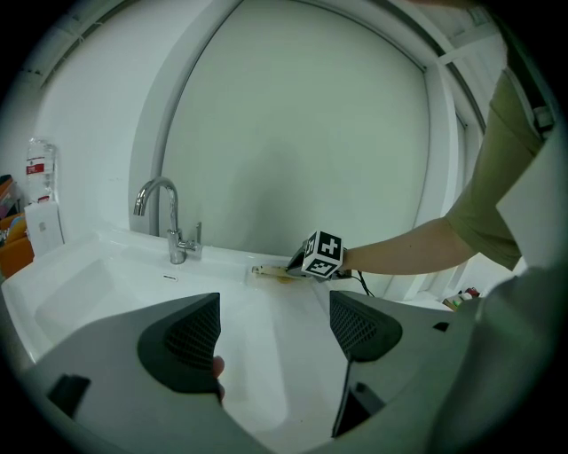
Find the depth of the point at (203, 316). Give it in cm. Digits only.
6.2
Give me the depth of the point at (220, 161). Give it in cm. Digits only.
47.6
When you look at this picture and think about how far things are from the camera, which would you say is nearer, the point at (349, 234) or the point at (227, 325)?
point at (227, 325)
